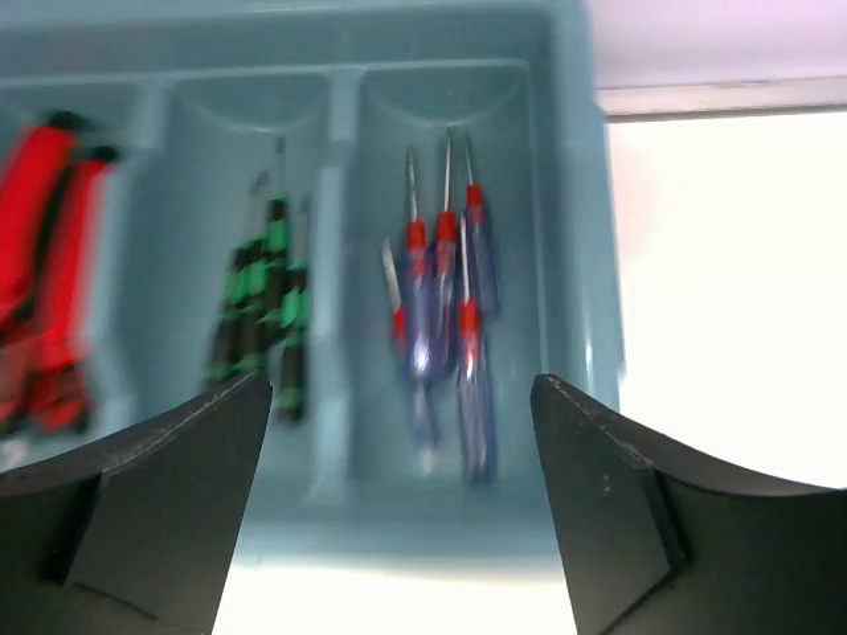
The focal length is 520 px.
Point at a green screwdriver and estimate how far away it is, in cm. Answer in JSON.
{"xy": [289, 402], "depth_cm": 29.4}
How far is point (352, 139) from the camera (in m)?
0.29
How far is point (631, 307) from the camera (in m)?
0.32
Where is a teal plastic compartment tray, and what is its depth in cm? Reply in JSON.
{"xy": [192, 85], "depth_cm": 31.4}
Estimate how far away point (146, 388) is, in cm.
29.4
